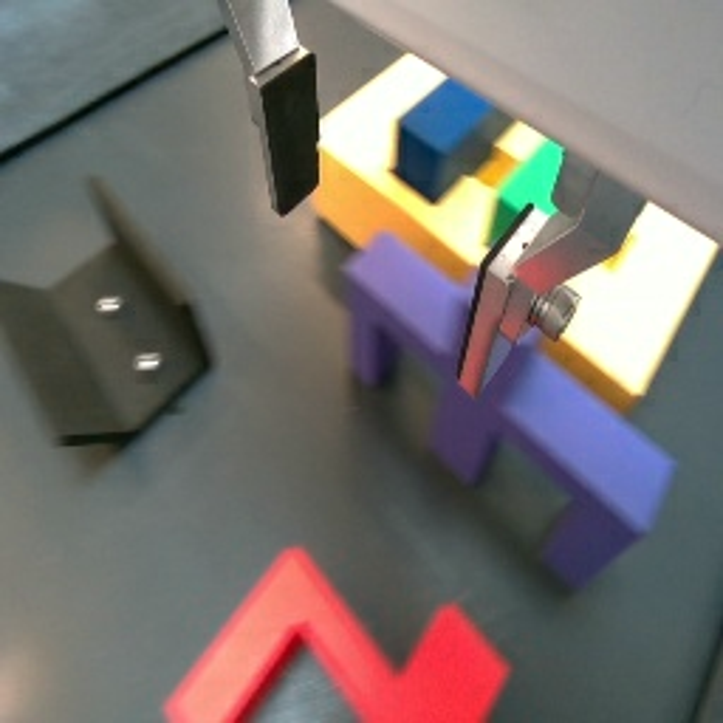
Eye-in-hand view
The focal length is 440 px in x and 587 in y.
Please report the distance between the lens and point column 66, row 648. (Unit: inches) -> Point column 66, row 648 sits about 8.4 in away.
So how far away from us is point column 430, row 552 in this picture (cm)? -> 23.0 cm from the camera.
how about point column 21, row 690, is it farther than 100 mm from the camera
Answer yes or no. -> yes
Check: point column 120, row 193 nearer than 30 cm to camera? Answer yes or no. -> no
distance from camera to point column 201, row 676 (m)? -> Close to 0.180 m.
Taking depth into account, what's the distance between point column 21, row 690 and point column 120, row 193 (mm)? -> It comes to 270 mm.
